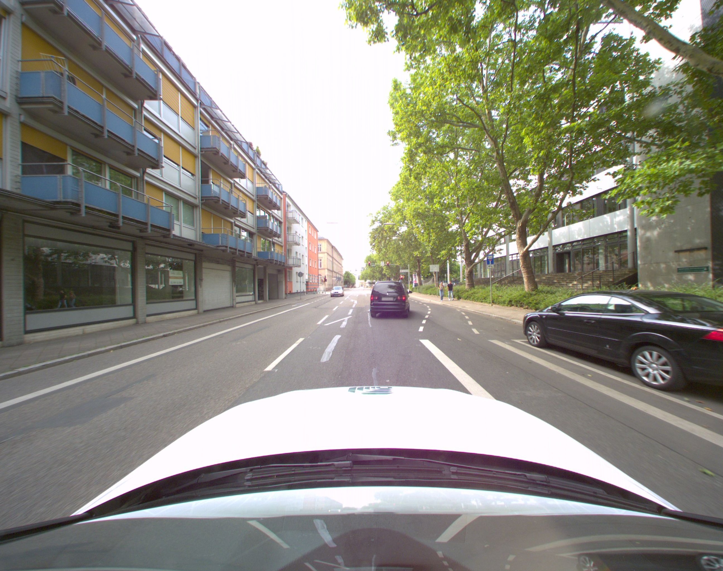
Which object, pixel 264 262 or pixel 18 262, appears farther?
pixel 264 262

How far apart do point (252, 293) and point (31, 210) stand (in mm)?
16106

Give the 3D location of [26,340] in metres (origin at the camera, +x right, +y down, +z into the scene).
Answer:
(-9.23, 1.50, 7.35)

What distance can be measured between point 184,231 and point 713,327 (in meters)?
18.0

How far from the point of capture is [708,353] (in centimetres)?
340

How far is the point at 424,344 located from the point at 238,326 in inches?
313

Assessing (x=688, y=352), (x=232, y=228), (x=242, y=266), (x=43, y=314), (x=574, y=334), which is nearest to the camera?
(x=688, y=352)

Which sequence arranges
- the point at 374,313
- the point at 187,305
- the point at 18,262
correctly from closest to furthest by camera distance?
the point at 18,262, the point at 374,313, the point at 187,305

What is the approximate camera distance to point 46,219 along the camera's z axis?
25.6 ft

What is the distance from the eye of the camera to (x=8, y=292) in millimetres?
7018

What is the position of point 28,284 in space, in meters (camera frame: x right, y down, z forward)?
(-9.36, 0.01, 7.48)

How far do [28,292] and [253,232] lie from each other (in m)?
15.7

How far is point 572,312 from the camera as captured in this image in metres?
5.61

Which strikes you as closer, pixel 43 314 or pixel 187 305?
pixel 43 314

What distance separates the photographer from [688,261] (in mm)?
13519

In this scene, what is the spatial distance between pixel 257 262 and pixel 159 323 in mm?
12128

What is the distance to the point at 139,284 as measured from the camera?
36.5 ft

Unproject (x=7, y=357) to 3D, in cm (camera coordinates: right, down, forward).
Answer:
(-815, 164, 613)

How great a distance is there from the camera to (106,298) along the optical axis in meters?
15.2

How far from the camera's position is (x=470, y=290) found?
22.8m

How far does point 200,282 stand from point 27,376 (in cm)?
1054

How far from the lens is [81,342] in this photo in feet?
25.4
